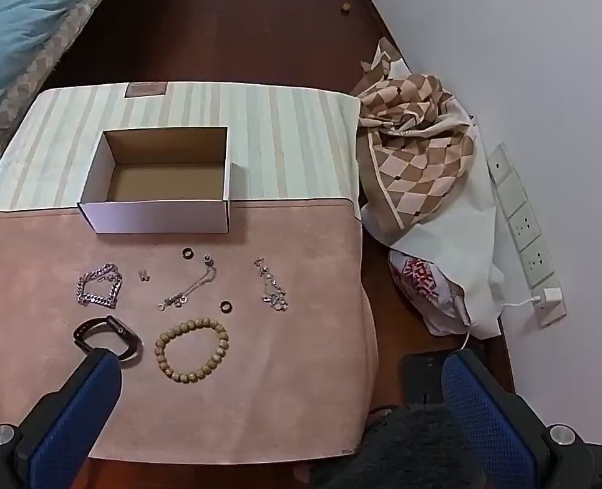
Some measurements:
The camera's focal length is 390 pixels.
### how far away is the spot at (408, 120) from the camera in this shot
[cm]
Estimated at 91 cm.

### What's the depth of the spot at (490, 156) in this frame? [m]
That's 0.89 m.

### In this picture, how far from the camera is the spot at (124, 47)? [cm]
It's 135 cm away.

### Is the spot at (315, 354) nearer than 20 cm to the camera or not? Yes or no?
no

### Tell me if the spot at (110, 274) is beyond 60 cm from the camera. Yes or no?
no

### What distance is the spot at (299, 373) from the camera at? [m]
Estimated at 0.40 m.

